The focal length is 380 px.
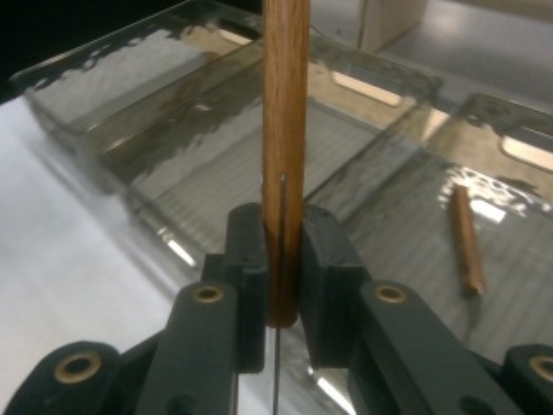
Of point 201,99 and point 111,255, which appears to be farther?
point 201,99

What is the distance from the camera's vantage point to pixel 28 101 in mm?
351

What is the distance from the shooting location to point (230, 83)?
35.1 centimetres

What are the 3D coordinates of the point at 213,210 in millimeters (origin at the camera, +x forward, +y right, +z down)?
(340, -58, 2)

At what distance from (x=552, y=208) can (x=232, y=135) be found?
11.56 inches

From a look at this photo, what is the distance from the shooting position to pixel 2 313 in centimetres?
27.4

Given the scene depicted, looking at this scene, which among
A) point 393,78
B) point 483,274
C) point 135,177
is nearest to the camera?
point 483,274

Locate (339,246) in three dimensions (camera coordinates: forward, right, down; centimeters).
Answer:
(8.1, 1.3, 0.8)

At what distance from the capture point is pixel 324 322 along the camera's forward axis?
0.248 ft

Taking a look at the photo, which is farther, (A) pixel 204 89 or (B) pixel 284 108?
(A) pixel 204 89

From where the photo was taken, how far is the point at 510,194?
346mm

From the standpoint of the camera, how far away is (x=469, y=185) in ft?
1.155

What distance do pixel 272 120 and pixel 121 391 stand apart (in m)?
0.059

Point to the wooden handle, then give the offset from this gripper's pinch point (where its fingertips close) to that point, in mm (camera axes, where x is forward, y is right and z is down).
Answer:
(286,156), offset (-30, 3, -18)

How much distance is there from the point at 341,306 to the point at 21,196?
39.2cm

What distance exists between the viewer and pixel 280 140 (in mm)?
82

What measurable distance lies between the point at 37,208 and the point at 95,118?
14.3 cm

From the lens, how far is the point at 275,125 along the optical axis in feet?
0.269
